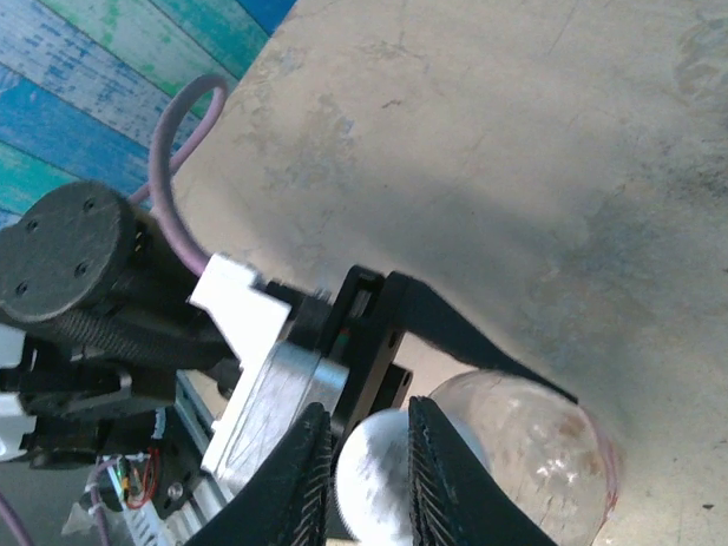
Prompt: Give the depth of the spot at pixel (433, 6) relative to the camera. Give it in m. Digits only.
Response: 0.491

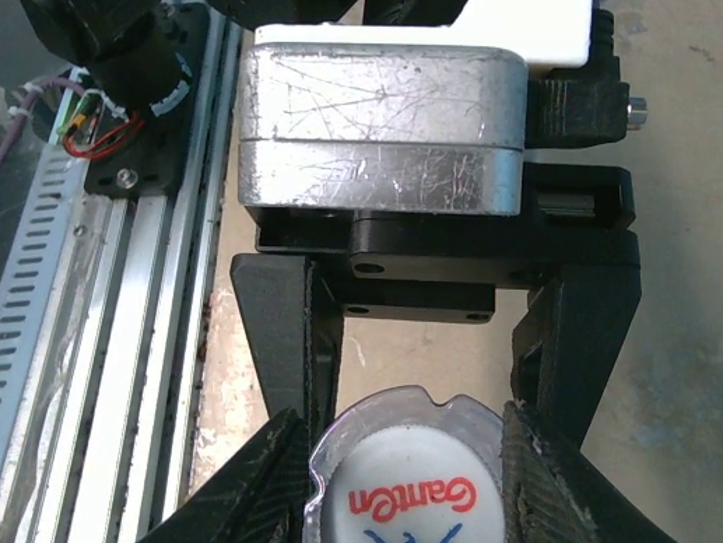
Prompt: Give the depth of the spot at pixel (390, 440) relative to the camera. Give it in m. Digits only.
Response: 0.103

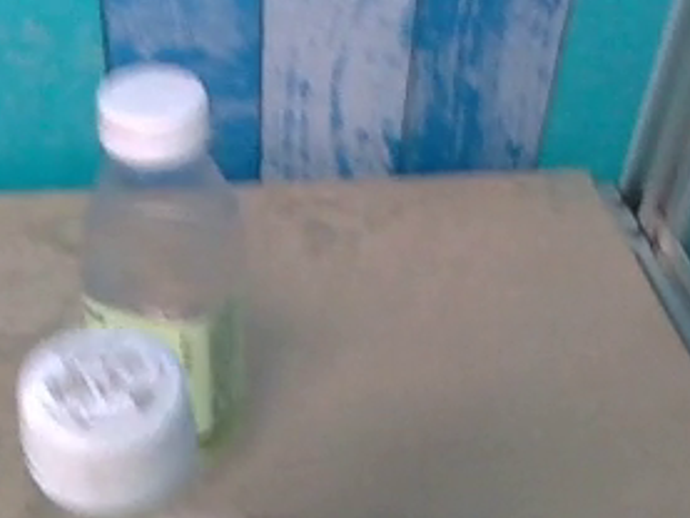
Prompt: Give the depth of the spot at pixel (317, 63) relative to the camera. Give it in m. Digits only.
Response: 0.610

